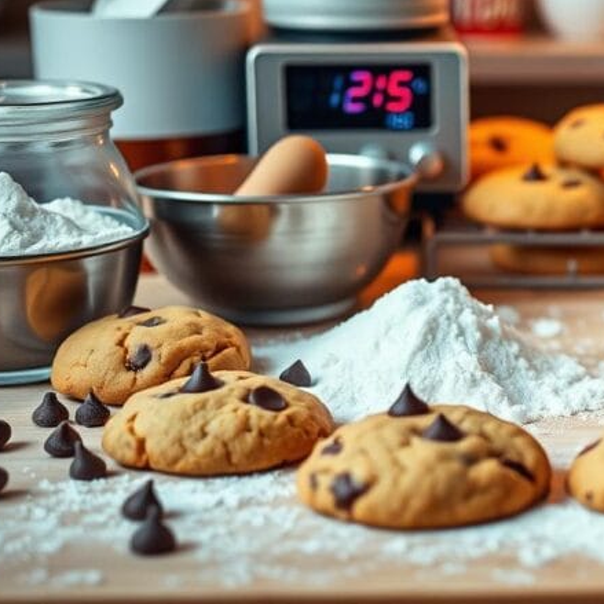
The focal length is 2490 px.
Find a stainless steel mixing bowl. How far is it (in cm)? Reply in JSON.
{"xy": [275, 237], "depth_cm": 99.2}
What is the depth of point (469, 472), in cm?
81.7
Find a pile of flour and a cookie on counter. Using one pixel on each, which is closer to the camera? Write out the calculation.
Pile of flour: pixel (439, 359), depth ≈ 92.5 cm
Cookie on counter: pixel (425, 468), depth ≈ 81.5 cm
Comparison: 81.5 < 92.5
Closer to the camera: cookie on counter
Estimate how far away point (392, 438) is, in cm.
83.1
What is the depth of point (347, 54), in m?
1.079
